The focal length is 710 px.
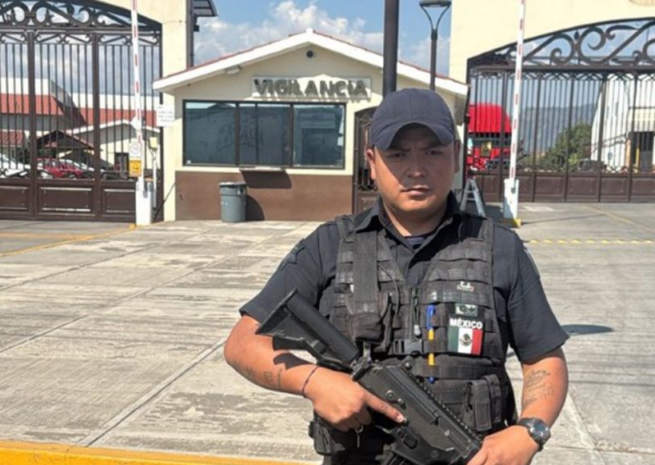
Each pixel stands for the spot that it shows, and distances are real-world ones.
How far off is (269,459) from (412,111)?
93.9 inches

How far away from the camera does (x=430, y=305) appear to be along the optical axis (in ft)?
5.60

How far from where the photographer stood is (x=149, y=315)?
6.75 m

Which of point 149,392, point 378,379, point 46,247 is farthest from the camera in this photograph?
point 46,247

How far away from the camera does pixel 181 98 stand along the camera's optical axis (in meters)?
16.4

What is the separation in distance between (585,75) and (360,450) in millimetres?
20063

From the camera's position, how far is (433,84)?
1519cm

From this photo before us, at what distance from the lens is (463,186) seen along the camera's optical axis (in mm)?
17528

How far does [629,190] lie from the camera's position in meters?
21.1

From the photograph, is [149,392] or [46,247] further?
[46,247]

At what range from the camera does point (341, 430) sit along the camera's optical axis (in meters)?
1.64

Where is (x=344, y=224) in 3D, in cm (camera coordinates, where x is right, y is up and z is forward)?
(4, 2, 190)

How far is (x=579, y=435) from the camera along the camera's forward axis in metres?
3.93

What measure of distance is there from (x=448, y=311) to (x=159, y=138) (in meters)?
15.7

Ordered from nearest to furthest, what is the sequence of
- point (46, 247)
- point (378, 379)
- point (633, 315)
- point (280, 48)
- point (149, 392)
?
1. point (378, 379)
2. point (149, 392)
3. point (633, 315)
4. point (46, 247)
5. point (280, 48)

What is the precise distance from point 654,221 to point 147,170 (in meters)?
11.6

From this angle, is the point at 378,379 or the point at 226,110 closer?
the point at 378,379

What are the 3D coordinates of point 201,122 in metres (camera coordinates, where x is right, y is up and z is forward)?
(-2.87, 2.52, 16.48)

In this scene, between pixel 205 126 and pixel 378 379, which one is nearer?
pixel 378 379

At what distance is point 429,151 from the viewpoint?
1761 mm

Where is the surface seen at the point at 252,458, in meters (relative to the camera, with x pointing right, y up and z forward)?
(-0.38, -1.14, 3.56)

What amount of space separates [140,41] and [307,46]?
13.3ft

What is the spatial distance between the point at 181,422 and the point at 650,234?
11.5 m
